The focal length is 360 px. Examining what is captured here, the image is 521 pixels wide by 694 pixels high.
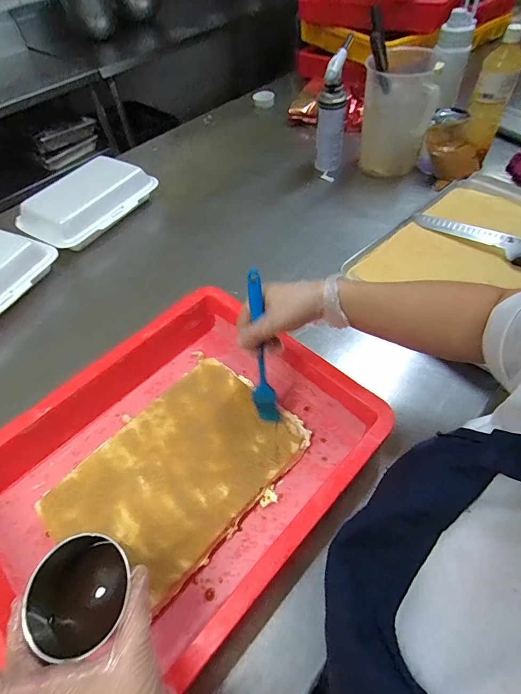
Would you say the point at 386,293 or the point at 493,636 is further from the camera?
the point at 386,293

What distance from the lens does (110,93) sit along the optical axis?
66.25 inches

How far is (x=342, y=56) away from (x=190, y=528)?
90.3cm

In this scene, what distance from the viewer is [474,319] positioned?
0.379m

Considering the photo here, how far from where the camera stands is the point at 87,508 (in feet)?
1.400

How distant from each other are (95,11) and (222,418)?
7.655 feet

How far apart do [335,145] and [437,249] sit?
0.375 metres

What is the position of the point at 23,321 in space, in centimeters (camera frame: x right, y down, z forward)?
(-47.5, -5.2, 71.6)

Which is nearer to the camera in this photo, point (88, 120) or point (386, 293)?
point (386, 293)

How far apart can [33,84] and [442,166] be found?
223.1cm

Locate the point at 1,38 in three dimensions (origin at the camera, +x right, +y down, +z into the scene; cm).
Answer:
(-127.3, -151.9, 175.9)

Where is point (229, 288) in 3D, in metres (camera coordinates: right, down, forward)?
(-0.067, -0.129, 0.785)

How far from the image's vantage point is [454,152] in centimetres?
81.4

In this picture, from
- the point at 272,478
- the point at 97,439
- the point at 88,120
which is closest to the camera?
the point at 272,478

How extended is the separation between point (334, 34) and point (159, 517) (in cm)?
136.9

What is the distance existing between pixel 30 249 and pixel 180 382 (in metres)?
0.440

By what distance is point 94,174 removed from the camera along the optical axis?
0.799m

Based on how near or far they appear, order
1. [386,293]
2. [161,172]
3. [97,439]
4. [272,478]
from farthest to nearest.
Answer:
1. [161,172]
2. [97,439]
3. [272,478]
4. [386,293]

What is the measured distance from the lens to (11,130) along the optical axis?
5.215 feet

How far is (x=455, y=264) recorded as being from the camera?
674mm

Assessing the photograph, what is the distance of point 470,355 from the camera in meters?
0.404

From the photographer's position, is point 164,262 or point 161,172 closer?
point 164,262

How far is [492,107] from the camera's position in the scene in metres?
0.832
